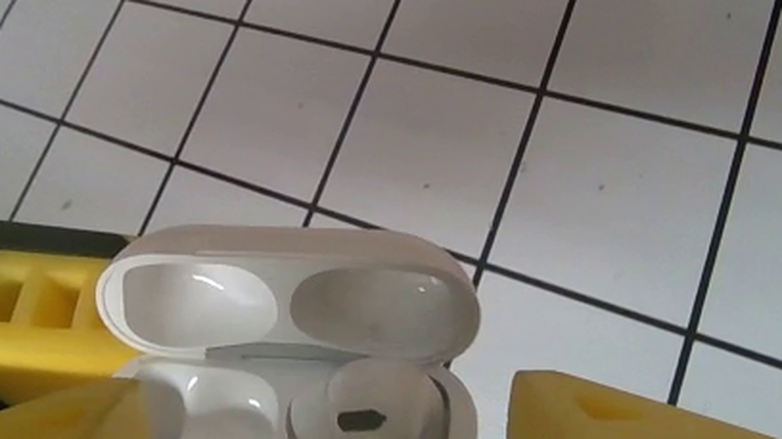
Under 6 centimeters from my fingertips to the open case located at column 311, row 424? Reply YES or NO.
YES
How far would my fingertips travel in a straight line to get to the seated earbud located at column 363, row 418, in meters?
around 0.023 meters
